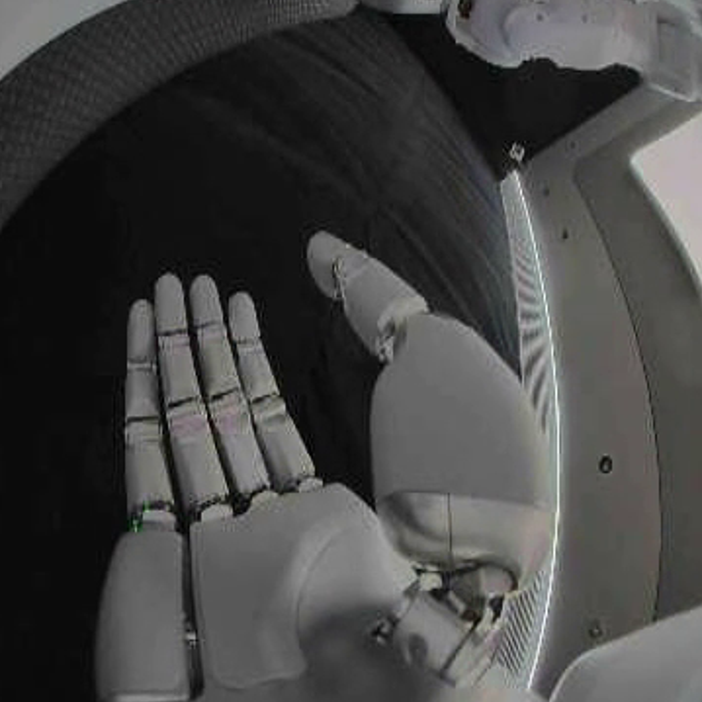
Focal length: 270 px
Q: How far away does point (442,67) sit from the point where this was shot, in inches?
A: 78.1 inches
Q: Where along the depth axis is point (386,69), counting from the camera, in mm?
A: 1411 millimetres
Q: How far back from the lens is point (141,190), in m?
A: 0.447 metres
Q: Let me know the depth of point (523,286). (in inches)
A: 80.8 inches
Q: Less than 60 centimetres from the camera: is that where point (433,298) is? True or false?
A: false
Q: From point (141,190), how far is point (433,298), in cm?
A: 111.3 centimetres
